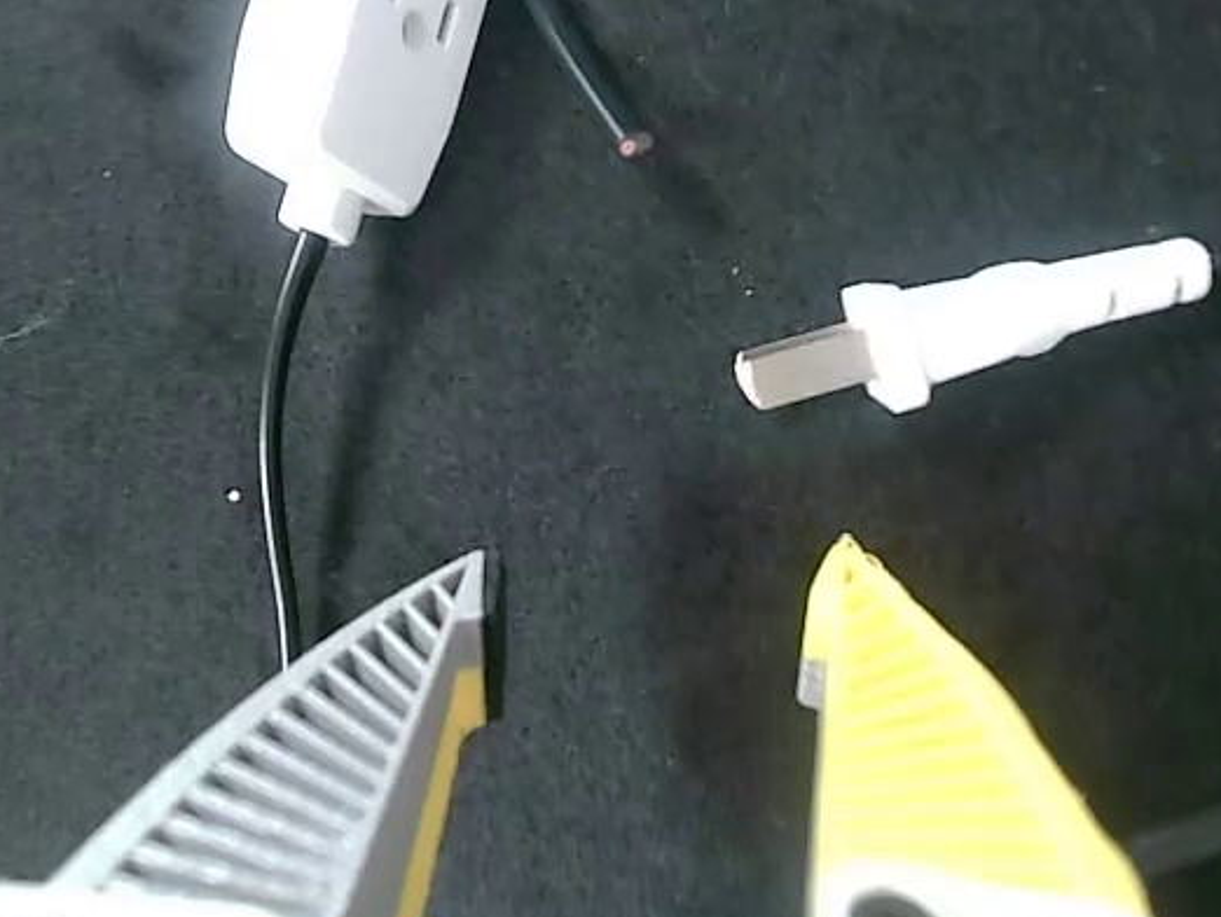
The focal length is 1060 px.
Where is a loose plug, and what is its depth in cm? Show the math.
Position in the image: (969, 323)
Opposite edges: (734, 369), (1192, 303)
Span in pixels = √((1192 − 734)² + (369 − 303)²) = 463 px
Real span ≈ 5.6 cm
Distance = focal length × real span / span in pixels = 1060 × 5.6 / 463 = 12.8 cm
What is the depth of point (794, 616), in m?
0.142
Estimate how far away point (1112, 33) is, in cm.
13.9
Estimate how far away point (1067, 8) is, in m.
0.142
